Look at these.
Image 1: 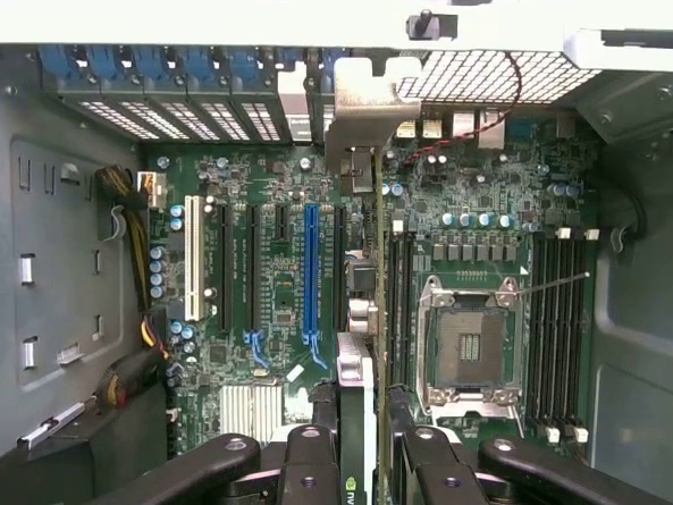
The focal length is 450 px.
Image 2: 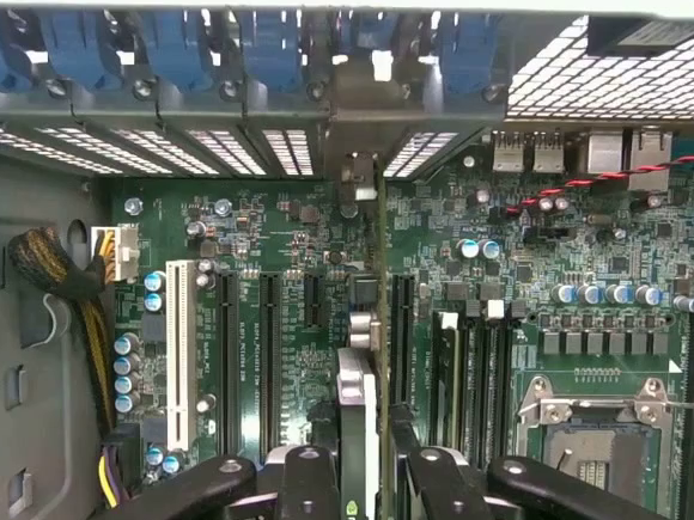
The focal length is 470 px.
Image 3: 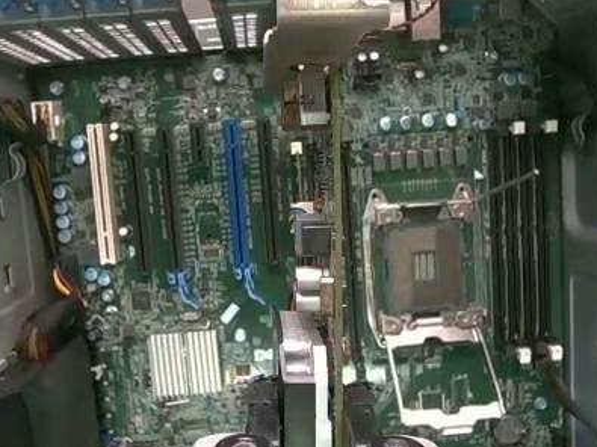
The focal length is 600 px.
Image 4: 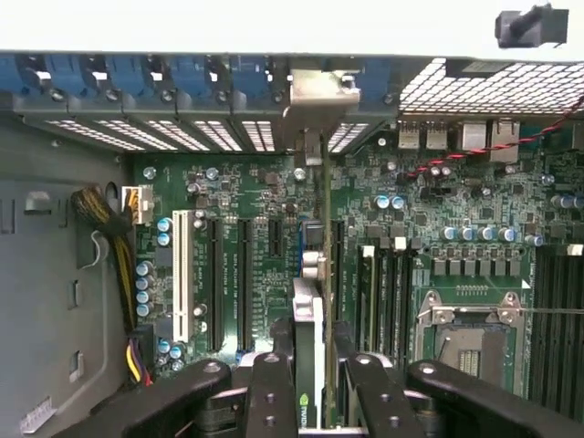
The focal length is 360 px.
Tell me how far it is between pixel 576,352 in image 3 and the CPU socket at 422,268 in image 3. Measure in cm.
11.4

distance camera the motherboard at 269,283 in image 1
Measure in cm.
31.8

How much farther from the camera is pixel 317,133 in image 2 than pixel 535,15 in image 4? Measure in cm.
4.2

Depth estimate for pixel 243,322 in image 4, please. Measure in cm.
24.0

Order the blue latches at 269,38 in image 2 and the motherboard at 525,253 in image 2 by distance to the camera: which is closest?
blue latches

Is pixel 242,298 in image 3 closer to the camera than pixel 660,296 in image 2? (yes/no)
No

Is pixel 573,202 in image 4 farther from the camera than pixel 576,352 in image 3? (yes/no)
No

